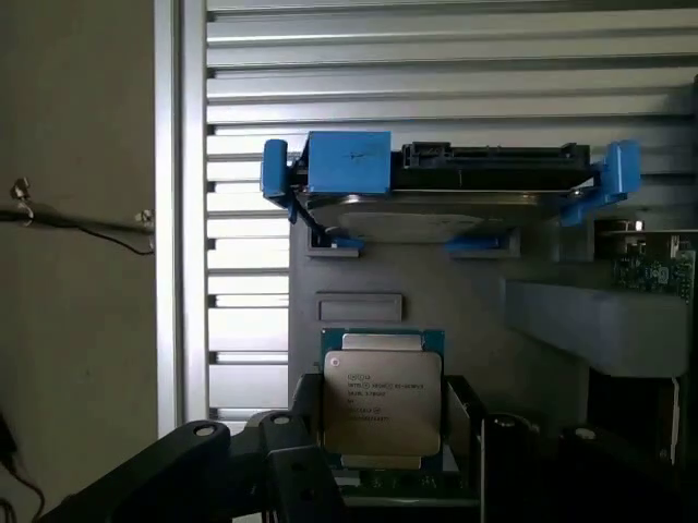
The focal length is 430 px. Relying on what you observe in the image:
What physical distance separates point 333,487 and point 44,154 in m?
1.433

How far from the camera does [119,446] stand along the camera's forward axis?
115.7cm

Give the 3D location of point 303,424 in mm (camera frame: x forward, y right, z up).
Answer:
(102, -11, -38)

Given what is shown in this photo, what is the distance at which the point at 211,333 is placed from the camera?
0.298m

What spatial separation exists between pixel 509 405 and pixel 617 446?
208 millimetres

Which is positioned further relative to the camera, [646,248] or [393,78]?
[393,78]

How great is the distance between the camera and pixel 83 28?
3.838ft

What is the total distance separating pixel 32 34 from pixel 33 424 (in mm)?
1084

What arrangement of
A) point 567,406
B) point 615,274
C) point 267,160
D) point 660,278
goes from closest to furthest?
point 267,160, point 660,278, point 615,274, point 567,406

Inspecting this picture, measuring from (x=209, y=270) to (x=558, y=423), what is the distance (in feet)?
0.845

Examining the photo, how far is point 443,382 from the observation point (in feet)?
0.465

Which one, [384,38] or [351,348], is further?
[384,38]

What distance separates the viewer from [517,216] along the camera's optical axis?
0.170m

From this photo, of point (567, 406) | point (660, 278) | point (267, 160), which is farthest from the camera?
point (567, 406)

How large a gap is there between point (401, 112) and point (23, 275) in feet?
4.233

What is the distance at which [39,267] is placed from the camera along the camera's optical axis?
3.838ft

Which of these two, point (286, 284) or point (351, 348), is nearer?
point (351, 348)

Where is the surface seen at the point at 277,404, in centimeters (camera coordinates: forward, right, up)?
(29.4, -4.9, -9.5)

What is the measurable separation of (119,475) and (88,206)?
1.296 m

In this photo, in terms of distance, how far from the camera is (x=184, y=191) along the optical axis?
0.987 feet

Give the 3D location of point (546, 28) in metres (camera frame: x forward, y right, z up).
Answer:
(0.290, 0.136, 0.162)

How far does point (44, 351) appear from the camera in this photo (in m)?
1.170

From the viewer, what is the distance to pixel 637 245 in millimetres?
227
